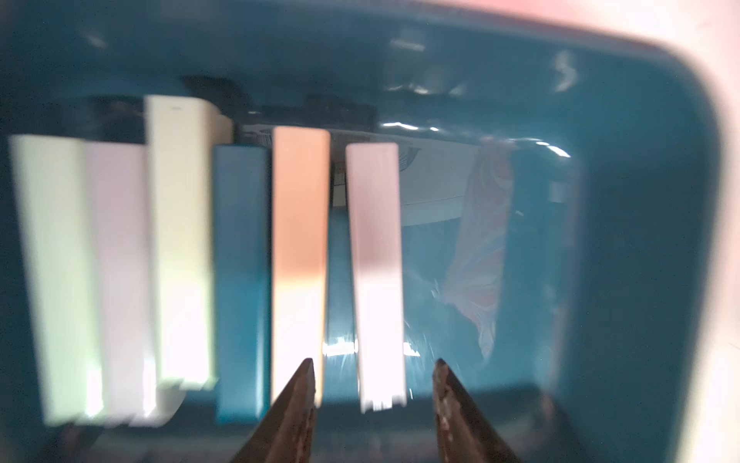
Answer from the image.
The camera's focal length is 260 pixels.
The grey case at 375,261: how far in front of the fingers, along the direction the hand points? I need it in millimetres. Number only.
54

